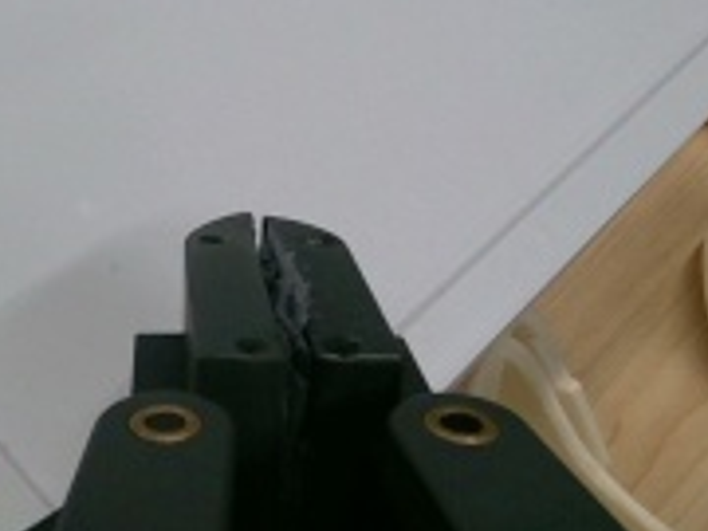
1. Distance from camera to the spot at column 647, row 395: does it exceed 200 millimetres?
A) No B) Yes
B)
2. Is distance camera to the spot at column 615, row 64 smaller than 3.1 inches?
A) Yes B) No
B)
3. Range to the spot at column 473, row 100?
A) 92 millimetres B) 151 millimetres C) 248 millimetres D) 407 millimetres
B)
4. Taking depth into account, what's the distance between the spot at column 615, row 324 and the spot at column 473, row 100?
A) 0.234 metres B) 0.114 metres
A)
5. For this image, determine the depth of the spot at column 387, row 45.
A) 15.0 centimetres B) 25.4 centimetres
A)
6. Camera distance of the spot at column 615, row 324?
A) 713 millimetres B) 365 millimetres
B)
